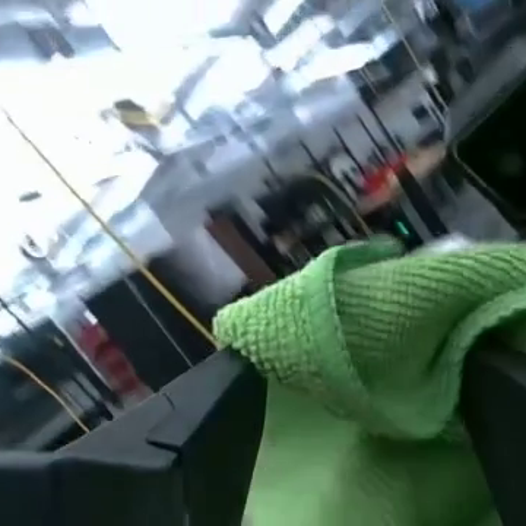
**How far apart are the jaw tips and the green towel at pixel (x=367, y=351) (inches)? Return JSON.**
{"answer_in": 0.9}

